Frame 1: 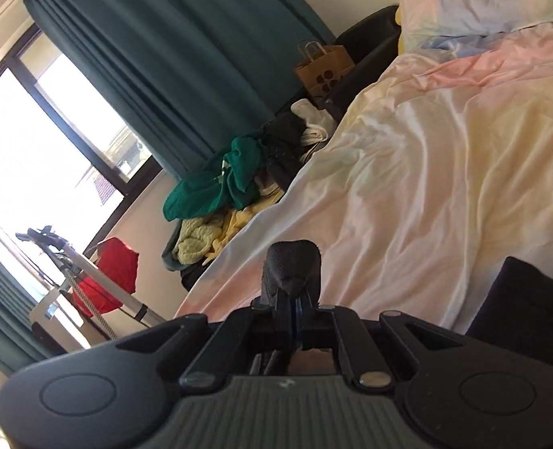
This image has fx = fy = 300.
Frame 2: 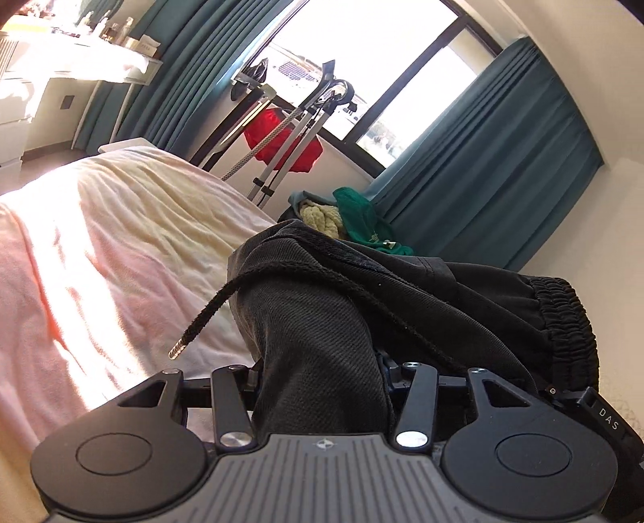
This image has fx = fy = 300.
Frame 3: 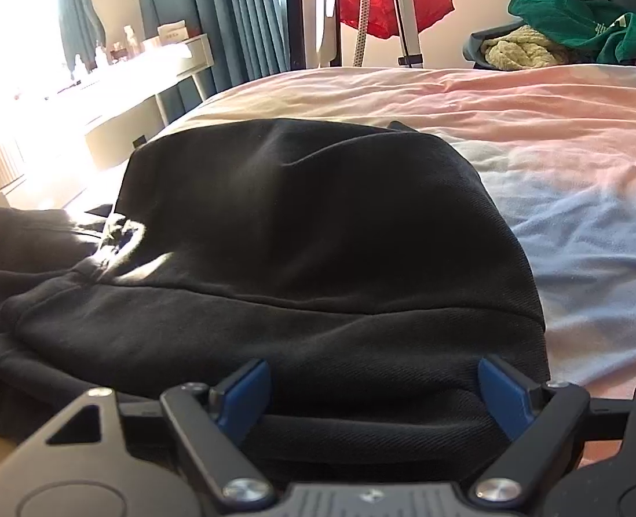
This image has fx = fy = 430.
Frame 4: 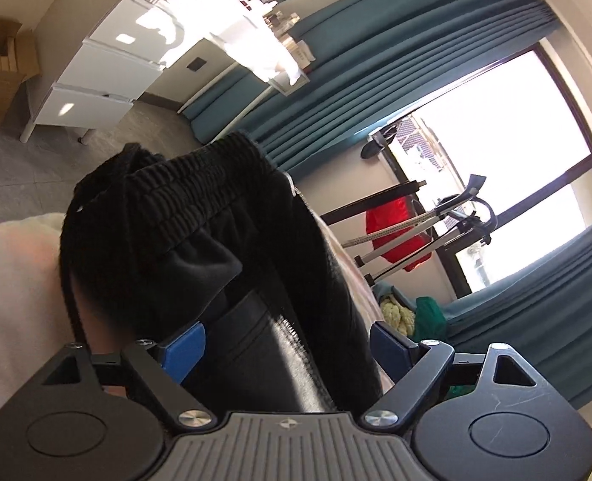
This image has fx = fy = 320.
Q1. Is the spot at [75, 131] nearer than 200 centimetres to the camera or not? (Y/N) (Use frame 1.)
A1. Y

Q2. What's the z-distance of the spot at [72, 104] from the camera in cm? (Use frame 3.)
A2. 117.2 centimetres, roughly.

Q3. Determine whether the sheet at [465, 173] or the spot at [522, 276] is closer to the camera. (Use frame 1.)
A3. the spot at [522, 276]

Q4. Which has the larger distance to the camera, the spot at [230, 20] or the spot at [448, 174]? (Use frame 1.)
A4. The spot at [230, 20] is the more distant one.

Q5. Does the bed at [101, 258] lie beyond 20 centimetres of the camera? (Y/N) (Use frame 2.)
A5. Y

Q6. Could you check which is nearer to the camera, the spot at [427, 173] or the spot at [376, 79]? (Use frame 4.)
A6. The spot at [376, 79] is closer to the camera.

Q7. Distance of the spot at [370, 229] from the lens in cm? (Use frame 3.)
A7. Close to 21.7 centimetres.

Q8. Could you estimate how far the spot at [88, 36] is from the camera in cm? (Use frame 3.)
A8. Close to 152.7 centimetres.

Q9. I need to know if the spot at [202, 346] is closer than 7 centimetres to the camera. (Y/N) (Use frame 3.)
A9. N

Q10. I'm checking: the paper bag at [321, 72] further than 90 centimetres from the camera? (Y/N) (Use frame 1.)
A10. Y

